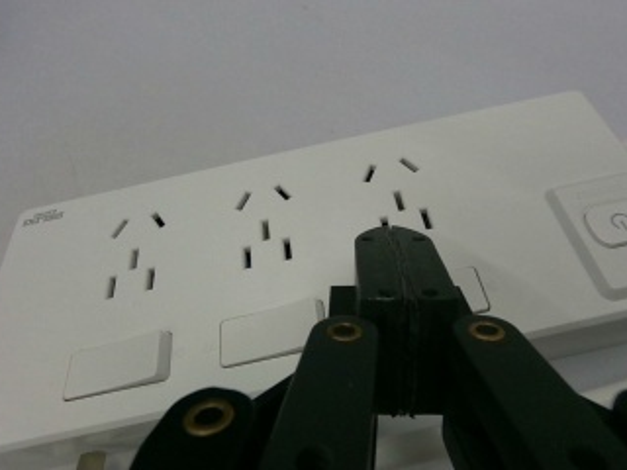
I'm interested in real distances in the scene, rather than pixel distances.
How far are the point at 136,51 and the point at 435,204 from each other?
22.9 centimetres

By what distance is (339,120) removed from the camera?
20.1cm

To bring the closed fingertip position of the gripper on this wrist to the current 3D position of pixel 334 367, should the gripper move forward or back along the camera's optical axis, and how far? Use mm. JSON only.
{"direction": "back", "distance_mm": 48}

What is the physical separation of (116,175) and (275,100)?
8.4cm

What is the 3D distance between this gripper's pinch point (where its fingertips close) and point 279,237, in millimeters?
40

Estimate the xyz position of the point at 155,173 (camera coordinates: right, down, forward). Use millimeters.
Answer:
(-73, -29, 205)

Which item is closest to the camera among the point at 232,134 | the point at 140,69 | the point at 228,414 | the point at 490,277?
the point at 228,414

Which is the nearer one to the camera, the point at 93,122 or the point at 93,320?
the point at 93,320

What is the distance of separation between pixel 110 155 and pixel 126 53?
0.306ft

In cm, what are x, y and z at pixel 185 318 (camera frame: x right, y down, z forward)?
(-3.7, 2.4, 12.8)

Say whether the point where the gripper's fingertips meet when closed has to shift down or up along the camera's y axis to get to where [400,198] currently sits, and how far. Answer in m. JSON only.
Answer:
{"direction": "up", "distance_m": 0.018}

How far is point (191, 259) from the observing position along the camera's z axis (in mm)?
140

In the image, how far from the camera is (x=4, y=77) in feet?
0.931

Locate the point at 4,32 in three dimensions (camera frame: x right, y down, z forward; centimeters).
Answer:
(-21.6, -14.3, 32.1)

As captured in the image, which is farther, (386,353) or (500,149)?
(500,149)

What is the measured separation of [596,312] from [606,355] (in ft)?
0.090

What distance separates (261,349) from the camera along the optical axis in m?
0.116

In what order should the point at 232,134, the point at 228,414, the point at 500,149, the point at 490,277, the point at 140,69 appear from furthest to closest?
the point at 140,69, the point at 232,134, the point at 500,149, the point at 490,277, the point at 228,414

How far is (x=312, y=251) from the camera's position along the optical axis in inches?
5.20

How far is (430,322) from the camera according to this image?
74 millimetres

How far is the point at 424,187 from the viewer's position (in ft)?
0.449

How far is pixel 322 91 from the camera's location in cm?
21.7

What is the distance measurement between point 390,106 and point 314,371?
0.163m

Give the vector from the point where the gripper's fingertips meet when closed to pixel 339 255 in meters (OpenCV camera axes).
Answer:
(-0.011, 0.000, 0.018)

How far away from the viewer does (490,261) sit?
117 millimetres

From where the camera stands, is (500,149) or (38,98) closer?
(500,149)

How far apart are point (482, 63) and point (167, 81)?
17.2 cm
